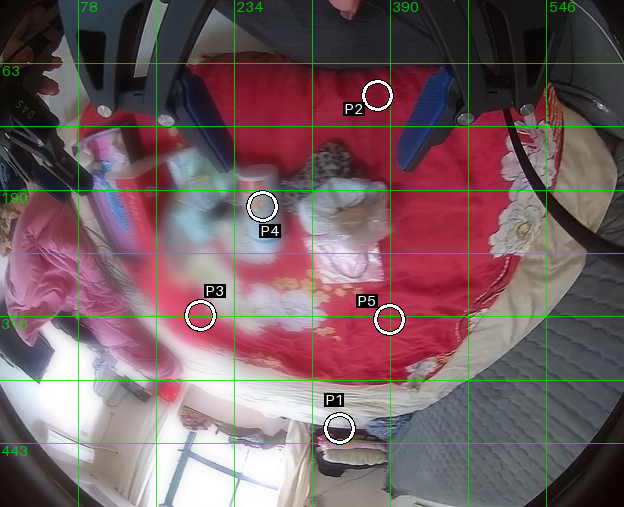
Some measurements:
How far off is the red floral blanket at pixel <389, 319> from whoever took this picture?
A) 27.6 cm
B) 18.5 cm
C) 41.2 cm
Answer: C
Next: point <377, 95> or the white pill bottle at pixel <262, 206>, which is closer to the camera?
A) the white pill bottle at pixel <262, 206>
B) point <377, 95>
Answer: B
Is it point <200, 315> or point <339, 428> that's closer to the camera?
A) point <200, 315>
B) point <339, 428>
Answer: A
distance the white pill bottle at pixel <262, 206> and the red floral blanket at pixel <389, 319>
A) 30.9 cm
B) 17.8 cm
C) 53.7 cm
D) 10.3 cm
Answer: A
